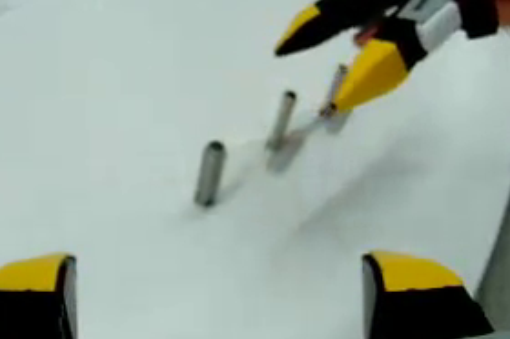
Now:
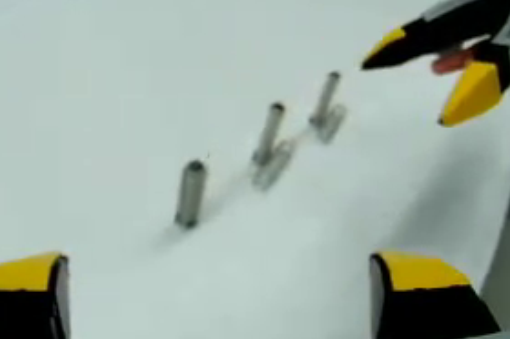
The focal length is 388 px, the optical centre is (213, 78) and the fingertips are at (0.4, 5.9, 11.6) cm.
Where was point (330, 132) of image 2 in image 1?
[340, 122]
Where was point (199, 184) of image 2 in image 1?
[218, 164]
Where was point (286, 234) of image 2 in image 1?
[299, 215]
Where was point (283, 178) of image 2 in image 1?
[296, 163]
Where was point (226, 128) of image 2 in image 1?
[237, 115]
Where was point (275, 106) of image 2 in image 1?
[288, 94]
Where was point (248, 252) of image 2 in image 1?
[263, 231]
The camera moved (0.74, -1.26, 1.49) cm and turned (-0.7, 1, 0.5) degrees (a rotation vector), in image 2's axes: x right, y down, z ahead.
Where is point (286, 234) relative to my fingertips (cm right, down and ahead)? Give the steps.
In image 1: (299, 215)
Lens distortion: significant, but it mostly cancels in the depth
Without the rotation = (299, 215) rotated by (0.7, -1, -0.5) degrees = (293, 208)
Parallax in y = 208 - 234 = -26 px
Pixels from centre = 208 - 78 = 130 px
Depth = (focal length * move down - pixels from centre * move ahead) / parallax = (388 * (-1.26) - 130 * 1.49) / (-26) = (-488.88 - 193.7) / (-26) = -682.58 / (-26) = 26.3 cm
Right of the camera ≈ 5.4 cm
Down from the camera ≈ 11.4 cm
From the fingertips = (right, down, depth) - fingertips = (5.4, 11.4, 26.3) - (0.4, 5.9, 11.6) = (5.0, 5.5, 14.7) cm
Between the fingers? no
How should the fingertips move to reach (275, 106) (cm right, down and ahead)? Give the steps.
In image 1: (288, 94)
Lens distortion: small
Without the rotation = (288, 94) rotated by (0.7, -1, -0.5) degrees = (281, 89)
Parallax in y = 89 - 106 = -17 px
Pixels from centre = 89 - 78 = 11 px
Depth = (focal length * move down - pixels from centre * move ahead) / parallax = (388 * (-1.26) - 11 * 1.49) / (-17) = (-488.88 - 16.39) / (-17) = -505.27 / (-17) = 29.7 cm
Right of the camera = (x - centre x) * depth / focal length = (275 - 213) * 29.7 / 388 = 4.7 cm
Down from the camera = (y - centre y) * depth / focal length = (106 - 78) * 29.7 / 388 = 2.1 cm
From the fingertips = (right, down, depth) - fingertips = (4.7, 2.1, 29.7) - (0.4, 5.9, 11.6) = (4.3, -3.8, 18.1) cm
Between the fingers? no
